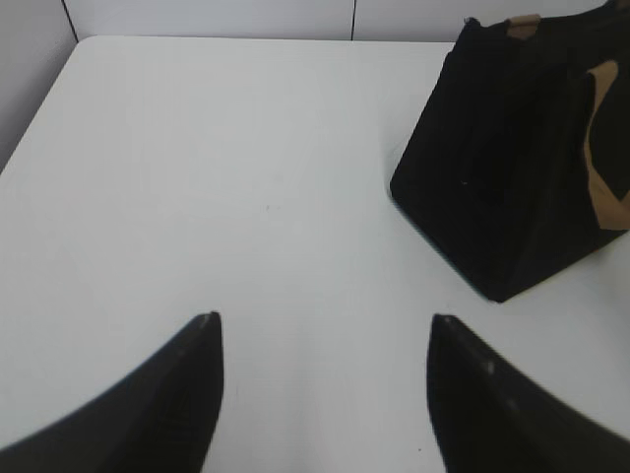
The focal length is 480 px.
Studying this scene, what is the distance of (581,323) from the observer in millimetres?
389

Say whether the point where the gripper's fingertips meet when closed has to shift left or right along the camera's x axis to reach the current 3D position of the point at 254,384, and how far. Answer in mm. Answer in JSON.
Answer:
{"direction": "left", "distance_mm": 46}

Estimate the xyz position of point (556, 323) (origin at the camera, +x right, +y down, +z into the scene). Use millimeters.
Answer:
(190, 80, 388)

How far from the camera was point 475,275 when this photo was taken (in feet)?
1.311

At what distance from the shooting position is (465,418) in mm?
94

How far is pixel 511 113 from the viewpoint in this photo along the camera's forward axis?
0.315 metres

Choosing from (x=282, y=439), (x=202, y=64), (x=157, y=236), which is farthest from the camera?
(x=202, y=64)

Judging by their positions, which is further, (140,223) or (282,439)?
(140,223)

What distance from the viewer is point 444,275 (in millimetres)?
414

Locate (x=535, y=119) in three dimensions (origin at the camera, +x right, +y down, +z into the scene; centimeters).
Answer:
(13.5, -6.4, 30.2)

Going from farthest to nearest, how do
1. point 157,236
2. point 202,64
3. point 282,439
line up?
point 202,64, point 157,236, point 282,439

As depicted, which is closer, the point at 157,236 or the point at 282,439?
the point at 282,439

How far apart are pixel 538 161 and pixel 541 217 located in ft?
0.138

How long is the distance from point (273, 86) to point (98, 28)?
10.49 inches

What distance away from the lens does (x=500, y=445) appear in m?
0.077

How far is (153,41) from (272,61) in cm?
16.8

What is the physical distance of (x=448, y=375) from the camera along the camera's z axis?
0.337ft

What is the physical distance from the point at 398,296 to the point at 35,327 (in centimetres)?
27.6

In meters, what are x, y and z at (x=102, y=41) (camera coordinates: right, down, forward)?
(-0.290, -0.244, 0.657)

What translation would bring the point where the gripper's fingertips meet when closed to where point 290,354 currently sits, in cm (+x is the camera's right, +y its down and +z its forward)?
(-2.2, 6.4, 23.5)

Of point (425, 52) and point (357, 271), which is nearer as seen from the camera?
point (357, 271)

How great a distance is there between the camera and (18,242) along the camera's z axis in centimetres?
41.1

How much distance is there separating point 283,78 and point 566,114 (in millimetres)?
405

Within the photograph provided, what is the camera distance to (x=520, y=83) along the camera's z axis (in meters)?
0.303

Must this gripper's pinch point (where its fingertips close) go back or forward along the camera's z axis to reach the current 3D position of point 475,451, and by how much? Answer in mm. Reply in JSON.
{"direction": "back", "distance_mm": 32}

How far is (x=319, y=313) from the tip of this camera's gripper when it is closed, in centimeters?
26.3

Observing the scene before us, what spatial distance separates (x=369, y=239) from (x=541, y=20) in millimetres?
216
